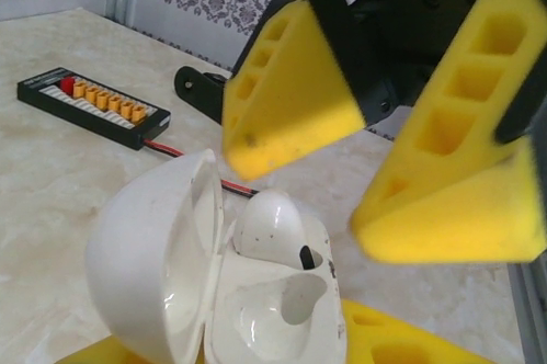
**A mislabeled point sits on the seated earbud seen at column 269, row 232 although it was supposed to mark the lid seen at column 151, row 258. Is the mistake an offset to the right or left?**
Right.

**In photo terms, if a rope tied to the charging case seen at column 171, row 282 is pulled leftwards, does the charging case seen at column 171, row 282 move toward the centre or away from the centre?**
Away from the centre.

**Someone named the side of the lid that the seated earbud seen at column 269, row 232 is on and got it right. Which side did they name, right or left?**
Right.

**To remove the part of the charging case seen at column 171, row 282 from the shot by discarding one half, right or left, which half goes?**
Left.

